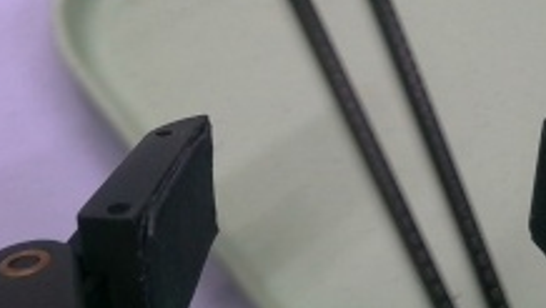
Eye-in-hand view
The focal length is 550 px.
Question: Would pixel column 527, row 86 be farther from the viewpoint than pixel column 319, row 299?
Answer: yep

Question: Would pixel column 179, row 299 be farther from the viewpoint than pixel column 427, row 194?
Answer: nope

Question: Would pixel column 236, row 174 be farther from the viewpoint than pixel column 154, row 156?
Answer: yep

Question: How far away from the viewer does pixel column 16, row 249 sit? Reply in plain English.
Answer: Judging by eye, pixel column 16, row 249 is 74 millimeters from the camera.

Question: What is the true 3D distance from pixel column 427, row 194 to pixel column 236, row 174? Reply in plain English.
Answer: The segment joining pixel column 427, row 194 and pixel column 236, row 174 has a length of 55 millimeters.

Question: Kindly provide the distance between pixel column 154, row 156 and pixel column 319, row 299. Reply in plain English.
Answer: A straight line from pixel column 154, row 156 to pixel column 319, row 299 would be 71 millimeters long.

Question: What is the distance between pixel column 16, row 249 and pixel column 527, row 86, measured point to point? Reply in plain English.
Answer: Between pixel column 16, row 249 and pixel column 527, row 86, the distance is 160 millimeters.

